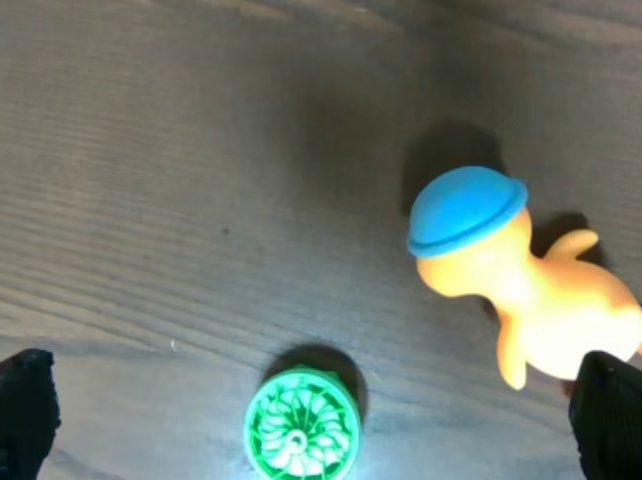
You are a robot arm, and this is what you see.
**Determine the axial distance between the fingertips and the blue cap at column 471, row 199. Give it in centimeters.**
12.0 cm ahead.

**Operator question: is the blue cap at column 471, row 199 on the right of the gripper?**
yes

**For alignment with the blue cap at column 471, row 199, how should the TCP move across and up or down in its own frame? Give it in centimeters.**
It's 6.6 cm to the right and 2.5 cm down.

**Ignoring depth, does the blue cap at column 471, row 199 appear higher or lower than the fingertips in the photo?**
In the photo, the blue cap at column 471, row 199 appears higher than the fingertips.

